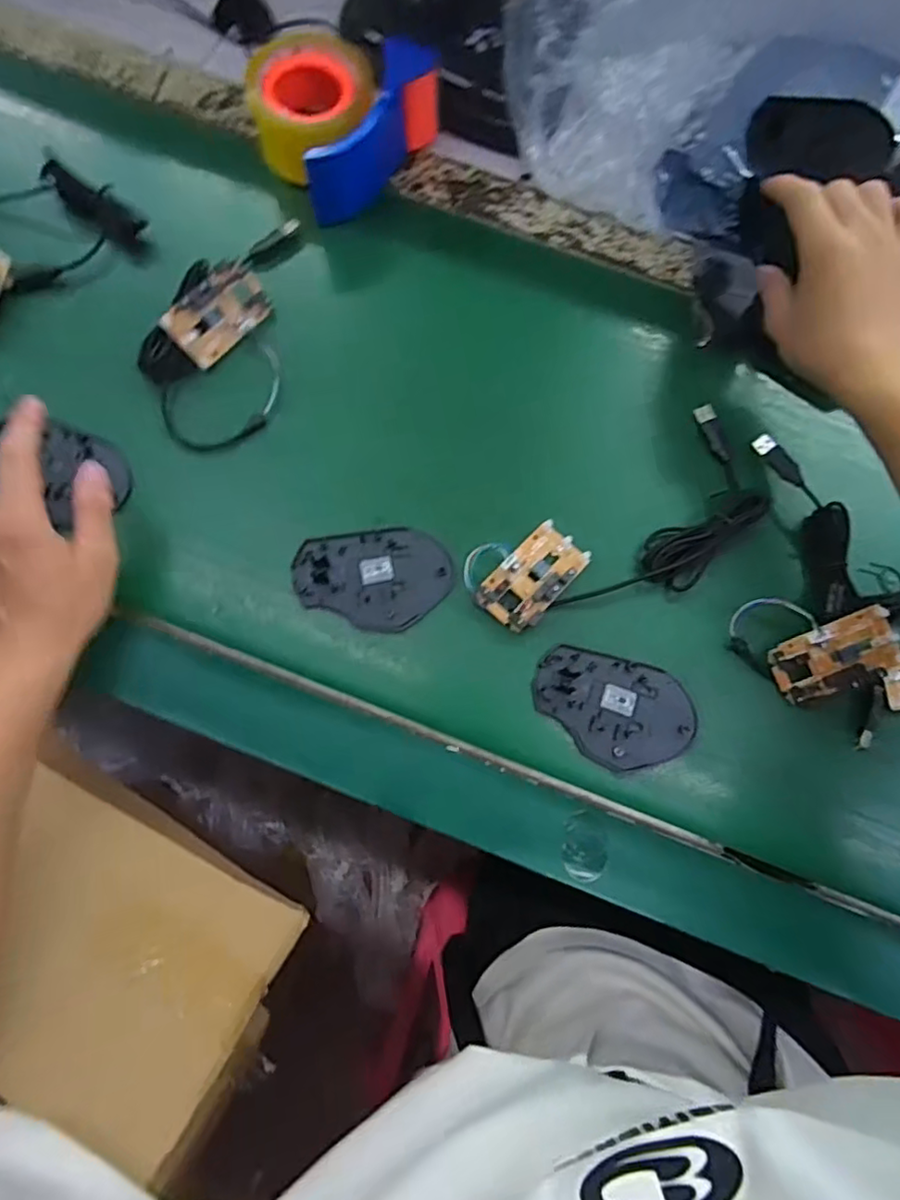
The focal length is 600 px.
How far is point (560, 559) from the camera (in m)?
0.425
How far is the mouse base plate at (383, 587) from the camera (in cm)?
43.1
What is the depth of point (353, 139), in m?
0.464
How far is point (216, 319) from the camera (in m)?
0.448
